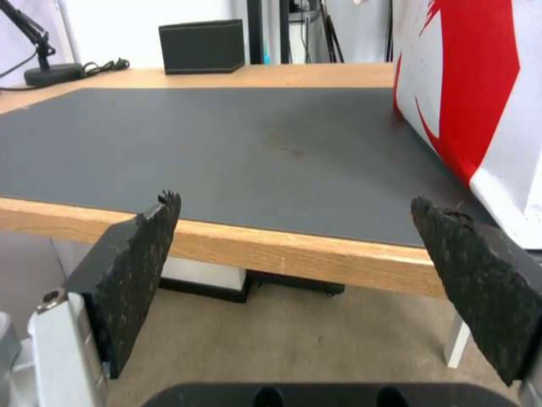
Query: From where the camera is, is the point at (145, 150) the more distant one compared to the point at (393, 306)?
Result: No.
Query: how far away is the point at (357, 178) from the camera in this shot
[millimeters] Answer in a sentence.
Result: As far as I can tell, the point at (357, 178) is 290 millimeters from the camera.
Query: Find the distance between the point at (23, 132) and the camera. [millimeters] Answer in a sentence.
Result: The camera sees the point at (23, 132) at a depth of 467 millimeters.
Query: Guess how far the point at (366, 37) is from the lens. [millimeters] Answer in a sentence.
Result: The point at (366, 37) is at a depth of 2699 millimeters.
